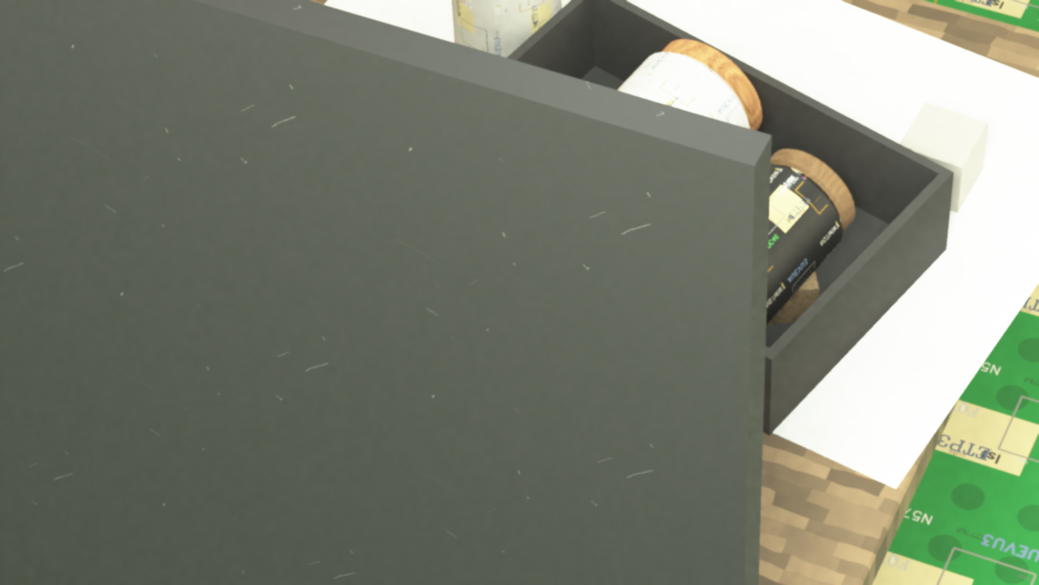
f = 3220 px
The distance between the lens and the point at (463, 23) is 221 cm.
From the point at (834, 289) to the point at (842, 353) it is 7 cm.
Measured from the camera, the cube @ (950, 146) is 215 cm away.
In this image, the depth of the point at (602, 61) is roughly 226 cm.
